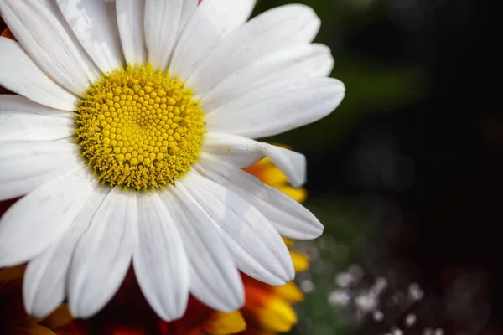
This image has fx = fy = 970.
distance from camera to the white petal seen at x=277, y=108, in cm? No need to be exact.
15cm
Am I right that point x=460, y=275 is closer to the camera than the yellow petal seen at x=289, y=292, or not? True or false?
false
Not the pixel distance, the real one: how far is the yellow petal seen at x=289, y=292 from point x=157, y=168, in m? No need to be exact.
0.03m
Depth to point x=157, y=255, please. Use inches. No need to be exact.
5in
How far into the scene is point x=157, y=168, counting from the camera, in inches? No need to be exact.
6in
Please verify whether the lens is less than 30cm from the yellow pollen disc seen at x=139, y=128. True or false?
true
